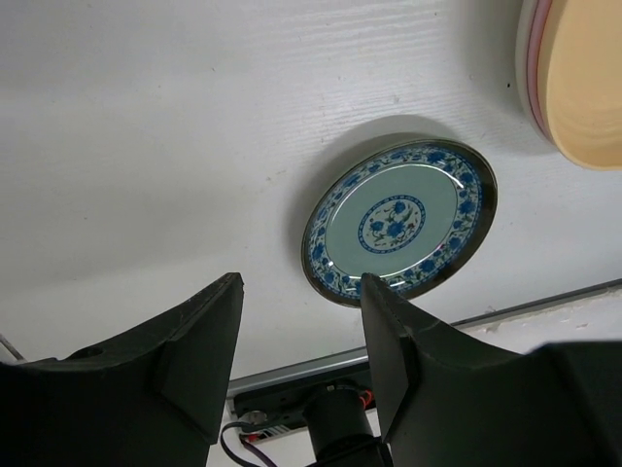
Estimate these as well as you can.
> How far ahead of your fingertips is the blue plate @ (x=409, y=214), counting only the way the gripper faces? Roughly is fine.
It's 110 mm.
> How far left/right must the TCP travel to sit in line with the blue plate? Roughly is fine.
77 mm right, approximately.
